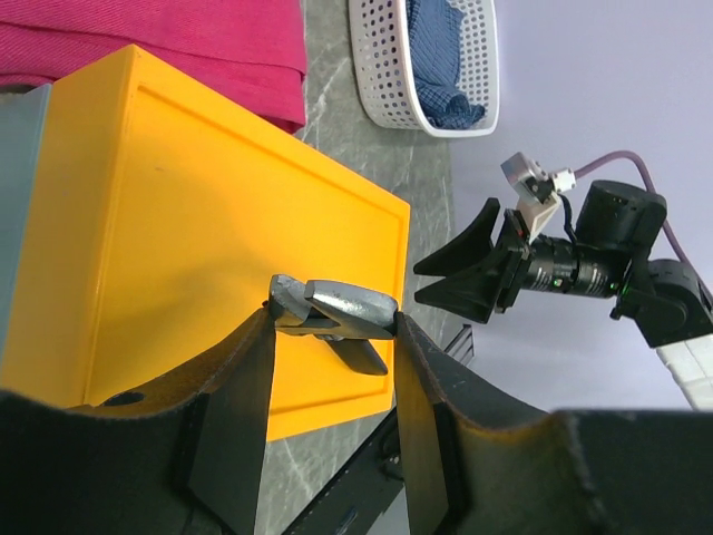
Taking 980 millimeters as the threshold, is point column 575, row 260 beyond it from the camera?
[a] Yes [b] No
b
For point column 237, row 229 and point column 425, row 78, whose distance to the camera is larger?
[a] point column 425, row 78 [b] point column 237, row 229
a
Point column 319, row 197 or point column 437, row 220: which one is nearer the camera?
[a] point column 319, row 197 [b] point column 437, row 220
a
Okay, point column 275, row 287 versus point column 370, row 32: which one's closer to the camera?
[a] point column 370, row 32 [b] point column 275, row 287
b
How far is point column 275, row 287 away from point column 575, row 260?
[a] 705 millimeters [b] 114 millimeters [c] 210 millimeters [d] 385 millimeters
d
